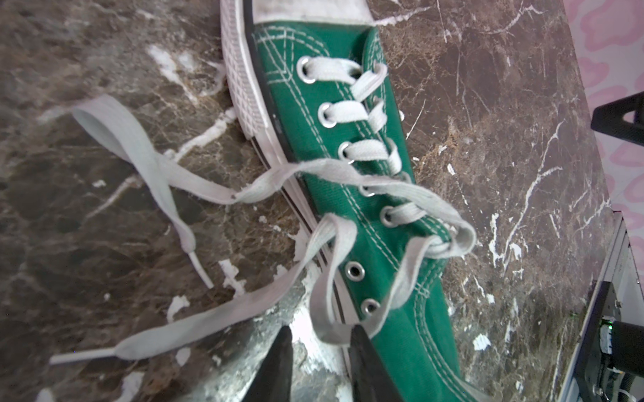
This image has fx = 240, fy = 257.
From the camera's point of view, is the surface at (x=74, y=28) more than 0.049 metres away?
yes
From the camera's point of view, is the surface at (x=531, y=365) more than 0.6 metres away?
no
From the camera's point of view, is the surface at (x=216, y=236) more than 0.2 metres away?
no
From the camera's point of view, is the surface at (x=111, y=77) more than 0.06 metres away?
yes
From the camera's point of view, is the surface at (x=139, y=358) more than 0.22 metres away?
no
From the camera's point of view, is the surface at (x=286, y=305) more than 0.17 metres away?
no
